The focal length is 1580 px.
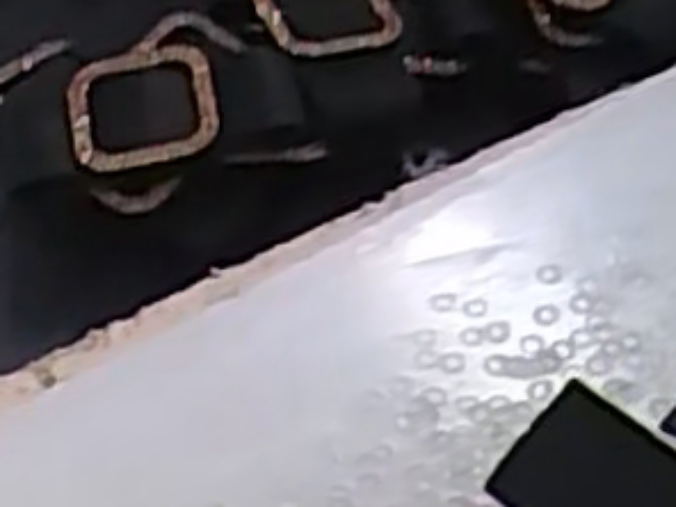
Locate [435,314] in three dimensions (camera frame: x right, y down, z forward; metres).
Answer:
(0.015, 0.009, 0.242)

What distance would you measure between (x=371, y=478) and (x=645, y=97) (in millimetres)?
98

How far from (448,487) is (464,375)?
0.067 ft

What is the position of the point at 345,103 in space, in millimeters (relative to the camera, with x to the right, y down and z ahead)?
(2, -30, 318)

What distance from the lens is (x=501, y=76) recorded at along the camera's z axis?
1.096ft

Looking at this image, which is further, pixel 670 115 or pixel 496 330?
pixel 670 115

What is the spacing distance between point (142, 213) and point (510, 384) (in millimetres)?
103

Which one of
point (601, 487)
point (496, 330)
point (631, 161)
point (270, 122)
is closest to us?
point (601, 487)

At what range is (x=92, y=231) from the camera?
0.308 metres

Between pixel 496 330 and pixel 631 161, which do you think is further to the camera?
pixel 631 161

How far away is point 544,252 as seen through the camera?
0.250 metres

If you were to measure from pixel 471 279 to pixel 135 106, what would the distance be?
0.308ft

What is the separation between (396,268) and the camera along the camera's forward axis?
25.3 centimetres

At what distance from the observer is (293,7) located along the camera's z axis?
33.6 centimetres

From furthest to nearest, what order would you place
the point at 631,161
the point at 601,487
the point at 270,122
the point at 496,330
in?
1. the point at 270,122
2. the point at 631,161
3. the point at 496,330
4. the point at 601,487

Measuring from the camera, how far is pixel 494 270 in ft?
0.813

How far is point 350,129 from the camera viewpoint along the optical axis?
0.316 metres

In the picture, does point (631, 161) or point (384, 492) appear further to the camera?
point (631, 161)

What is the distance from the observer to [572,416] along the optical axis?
217 mm

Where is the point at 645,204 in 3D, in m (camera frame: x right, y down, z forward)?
(0.049, -0.008, 0.256)

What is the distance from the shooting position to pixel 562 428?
21.6 centimetres

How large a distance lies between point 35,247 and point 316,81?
0.065m
